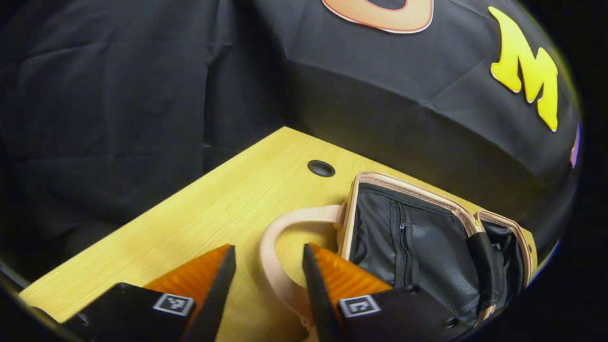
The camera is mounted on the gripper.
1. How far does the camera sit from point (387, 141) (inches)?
That's 16.9 in.
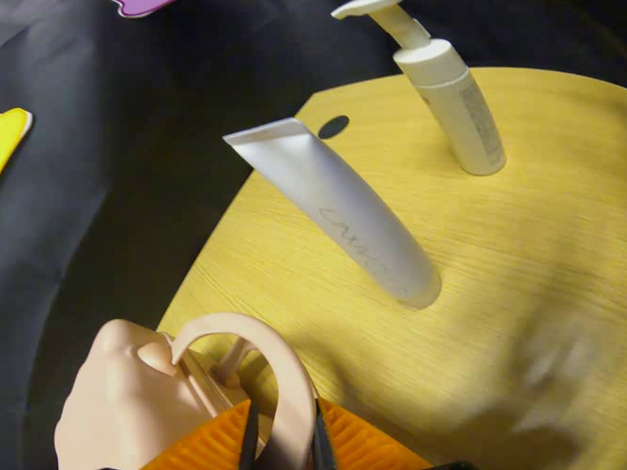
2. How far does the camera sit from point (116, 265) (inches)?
That's 12.7 in.
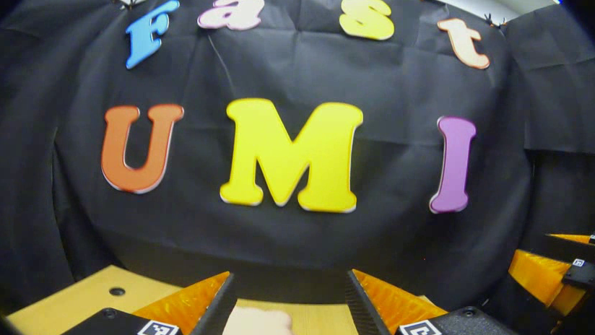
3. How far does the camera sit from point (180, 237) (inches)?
That's 20.5 in.
